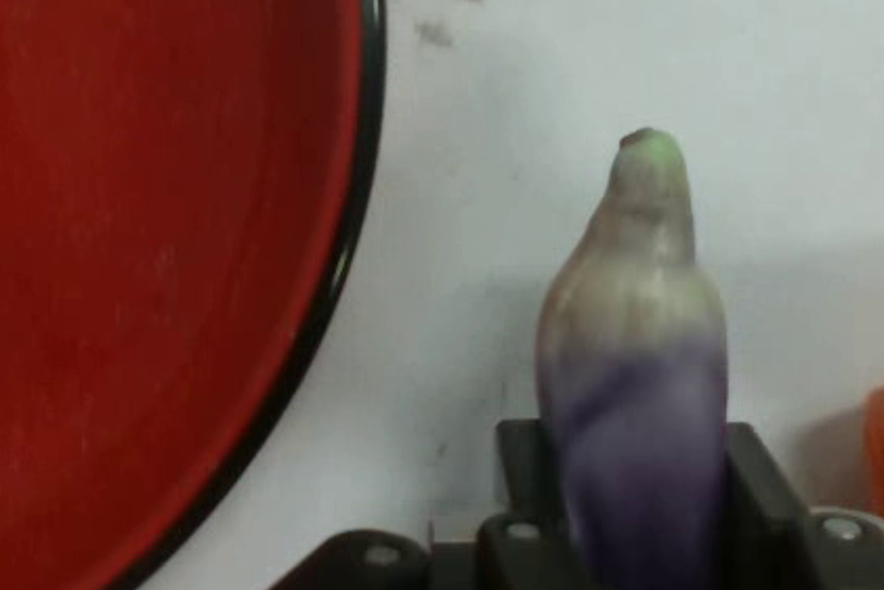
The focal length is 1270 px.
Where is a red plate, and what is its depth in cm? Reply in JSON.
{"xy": [1, 223], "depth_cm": 25.1}
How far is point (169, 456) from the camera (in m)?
0.235
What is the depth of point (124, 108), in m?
0.249
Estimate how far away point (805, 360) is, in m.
0.241
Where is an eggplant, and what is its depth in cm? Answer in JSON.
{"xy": [641, 412], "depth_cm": 15.5}
